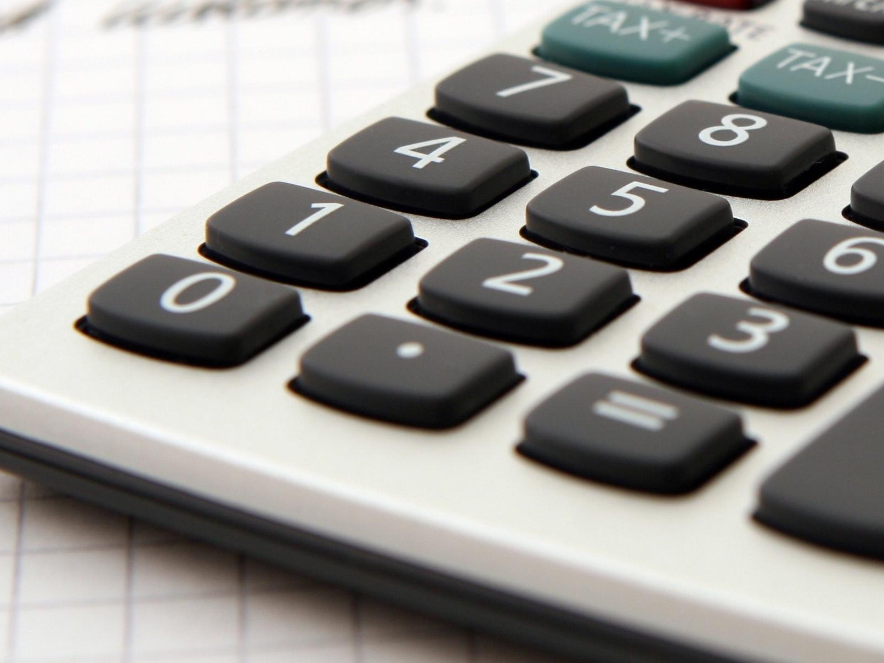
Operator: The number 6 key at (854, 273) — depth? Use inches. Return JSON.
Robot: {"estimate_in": 6.4}
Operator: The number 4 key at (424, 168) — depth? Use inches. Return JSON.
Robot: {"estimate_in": 6.8}
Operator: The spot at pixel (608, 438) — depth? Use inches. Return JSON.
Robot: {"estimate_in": 5.9}
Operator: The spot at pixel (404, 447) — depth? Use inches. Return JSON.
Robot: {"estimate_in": 6.0}
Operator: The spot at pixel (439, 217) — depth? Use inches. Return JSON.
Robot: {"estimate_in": 6.8}
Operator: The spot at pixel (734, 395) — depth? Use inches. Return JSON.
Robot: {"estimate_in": 6.1}
